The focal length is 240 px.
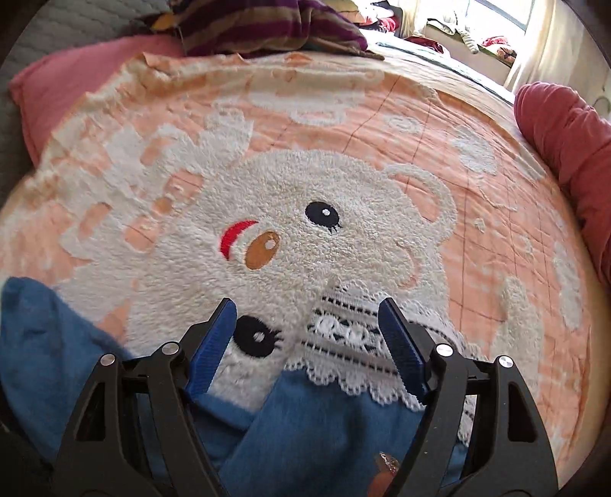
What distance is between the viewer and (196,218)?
198mm

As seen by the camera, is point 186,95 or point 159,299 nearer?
point 159,299

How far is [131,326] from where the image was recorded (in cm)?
13.9

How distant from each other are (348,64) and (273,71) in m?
0.243

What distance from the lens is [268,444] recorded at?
0.096 metres

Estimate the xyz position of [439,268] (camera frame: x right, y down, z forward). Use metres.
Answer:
(0.119, 0.021, 0.184)

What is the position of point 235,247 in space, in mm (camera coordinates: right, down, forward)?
(-56, 3, 183)

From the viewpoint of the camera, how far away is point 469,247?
197mm

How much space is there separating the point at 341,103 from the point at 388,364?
0.357m

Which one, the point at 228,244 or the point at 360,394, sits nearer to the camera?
the point at 360,394

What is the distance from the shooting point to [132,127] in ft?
0.936

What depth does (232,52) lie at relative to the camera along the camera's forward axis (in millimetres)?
397

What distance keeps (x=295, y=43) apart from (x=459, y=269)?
64.1 centimetres

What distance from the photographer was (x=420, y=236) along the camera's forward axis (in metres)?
0.200

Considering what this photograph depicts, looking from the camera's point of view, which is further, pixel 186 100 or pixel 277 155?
pixel 186 100

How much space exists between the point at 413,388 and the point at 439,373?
12 mm

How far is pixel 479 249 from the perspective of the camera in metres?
0.197

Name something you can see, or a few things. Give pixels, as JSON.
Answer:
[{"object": "purple striped garment", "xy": [267, 27]}, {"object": "lace hem", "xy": [343, 344]}]
